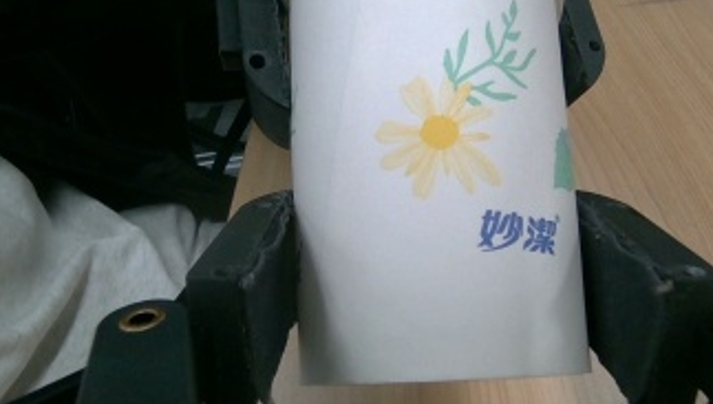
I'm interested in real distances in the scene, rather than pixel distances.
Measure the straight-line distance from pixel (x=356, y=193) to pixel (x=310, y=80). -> 2.4 cm
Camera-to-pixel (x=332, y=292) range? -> 8.0 cm
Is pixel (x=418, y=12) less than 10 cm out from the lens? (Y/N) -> Y
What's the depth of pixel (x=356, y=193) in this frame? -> 7.9 cm
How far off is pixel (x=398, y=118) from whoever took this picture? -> 7.8 cm
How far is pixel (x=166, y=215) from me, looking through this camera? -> 33.0 cm
